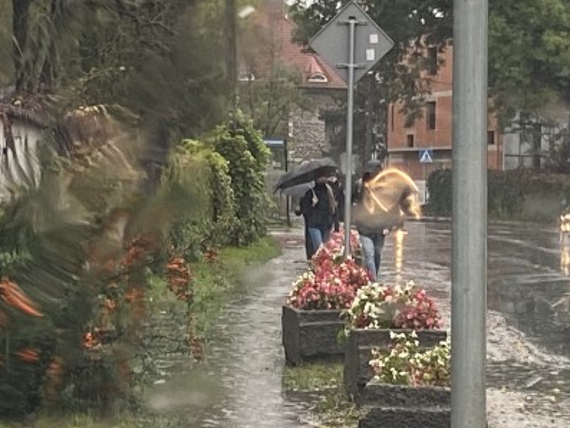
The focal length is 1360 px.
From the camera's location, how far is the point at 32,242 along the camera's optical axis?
11.7 feet

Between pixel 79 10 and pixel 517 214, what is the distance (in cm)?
4584

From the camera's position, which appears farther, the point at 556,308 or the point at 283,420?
the point at 556,308

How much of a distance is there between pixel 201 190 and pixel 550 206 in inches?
2109

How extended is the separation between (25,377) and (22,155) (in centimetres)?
251

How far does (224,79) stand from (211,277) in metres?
4.96

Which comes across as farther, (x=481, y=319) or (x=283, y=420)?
(x=283, y=420)

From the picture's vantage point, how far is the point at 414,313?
8854 millimetres

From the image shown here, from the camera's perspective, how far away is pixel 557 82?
5306 cm

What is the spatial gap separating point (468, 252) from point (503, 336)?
950 cm

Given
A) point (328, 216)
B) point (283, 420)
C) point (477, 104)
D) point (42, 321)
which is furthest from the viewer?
point (328, 216)

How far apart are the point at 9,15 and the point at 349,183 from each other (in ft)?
17.8

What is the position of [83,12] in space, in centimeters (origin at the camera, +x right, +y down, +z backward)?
(-217, -218, -1472)

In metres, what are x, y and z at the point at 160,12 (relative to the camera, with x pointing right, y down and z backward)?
(-1.38, -2.23, -15.05)

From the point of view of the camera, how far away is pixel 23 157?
440cm

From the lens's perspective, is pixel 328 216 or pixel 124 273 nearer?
pixel 124 273

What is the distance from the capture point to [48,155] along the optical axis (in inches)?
173

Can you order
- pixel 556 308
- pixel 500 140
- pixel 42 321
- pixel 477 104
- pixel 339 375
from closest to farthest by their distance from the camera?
1. pixel 42 321
2. pixel 477 104
3. pixel 339 375
4. pixel 556 308
5. pixel 500 140

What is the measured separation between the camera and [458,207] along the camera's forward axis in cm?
456

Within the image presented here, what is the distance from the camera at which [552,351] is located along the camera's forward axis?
505 inches

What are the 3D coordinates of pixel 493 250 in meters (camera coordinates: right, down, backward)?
(4.84, 0.85, -31.37)

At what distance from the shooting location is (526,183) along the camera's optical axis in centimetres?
5838

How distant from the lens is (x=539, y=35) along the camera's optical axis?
51357 millimetres
